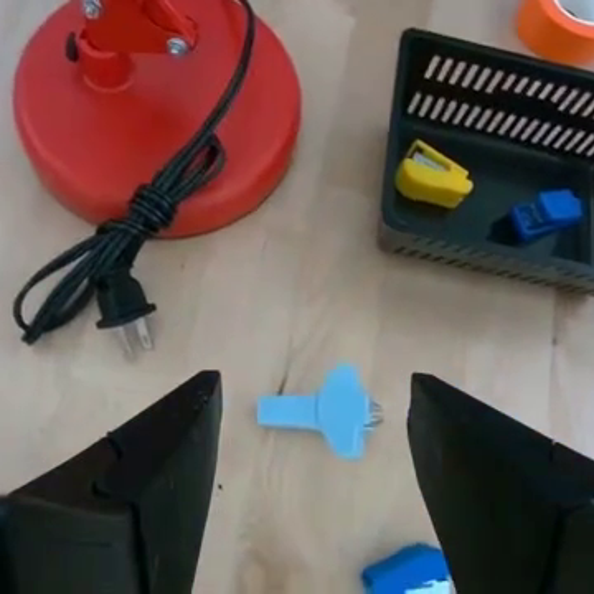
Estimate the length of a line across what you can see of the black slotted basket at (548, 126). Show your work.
Actual span ≈ 11.2 cm
Edge pixels: (529, 281), (574, 70)
Span in the image = √((574 − 529)² + (281 − 70)²) = 216 px
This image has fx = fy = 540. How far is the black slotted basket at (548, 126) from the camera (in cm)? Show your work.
Distance = focal length × actual span / span in the image = 540 × 11.2 / 216 = 28.0 cm
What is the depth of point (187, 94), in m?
0.268
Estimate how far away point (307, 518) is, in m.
0.242
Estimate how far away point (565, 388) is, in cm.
27.8
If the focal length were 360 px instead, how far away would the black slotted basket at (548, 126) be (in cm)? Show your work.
Distance = focal length × actual span / span in the image = 360 × 11.2 / 216 = 18.7 cm
